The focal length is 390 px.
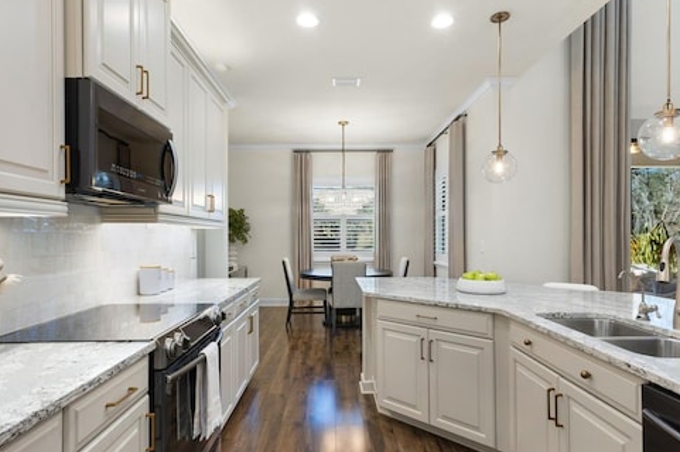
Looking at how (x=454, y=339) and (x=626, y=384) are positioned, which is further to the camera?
(x=454, y=339)

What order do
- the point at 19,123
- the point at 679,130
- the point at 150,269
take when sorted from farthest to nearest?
the point at 150,269 > the point at 679,130 > the point at 19,123

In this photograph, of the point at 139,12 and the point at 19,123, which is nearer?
the point at 19,123

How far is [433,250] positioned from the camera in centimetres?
651

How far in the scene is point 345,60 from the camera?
12.2ft

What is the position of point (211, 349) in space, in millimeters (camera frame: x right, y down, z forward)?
(-635, 612, 1913)

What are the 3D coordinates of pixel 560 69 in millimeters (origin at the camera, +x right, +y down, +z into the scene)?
(2270, -1604, 4095)

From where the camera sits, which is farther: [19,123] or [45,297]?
[45,297]

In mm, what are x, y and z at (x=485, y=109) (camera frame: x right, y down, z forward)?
(1602, -1279, 4358)

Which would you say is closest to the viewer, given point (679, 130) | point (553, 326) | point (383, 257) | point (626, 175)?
point (553, 326)

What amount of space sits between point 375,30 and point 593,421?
9.64 feet

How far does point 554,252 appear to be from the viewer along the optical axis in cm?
404

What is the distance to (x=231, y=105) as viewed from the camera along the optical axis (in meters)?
4.00

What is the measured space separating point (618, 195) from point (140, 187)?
14.0ft

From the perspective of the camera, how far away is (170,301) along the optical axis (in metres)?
2.38

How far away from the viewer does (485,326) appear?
7.41 feet

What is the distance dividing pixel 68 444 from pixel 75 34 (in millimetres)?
1347

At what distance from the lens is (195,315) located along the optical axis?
1896mm

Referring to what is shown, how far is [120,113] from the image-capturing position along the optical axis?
1595 millimetres

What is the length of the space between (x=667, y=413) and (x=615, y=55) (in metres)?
4.14

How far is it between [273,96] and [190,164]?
89.1 inches

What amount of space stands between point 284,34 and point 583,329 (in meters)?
2.95

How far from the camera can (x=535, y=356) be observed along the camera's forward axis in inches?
73.1
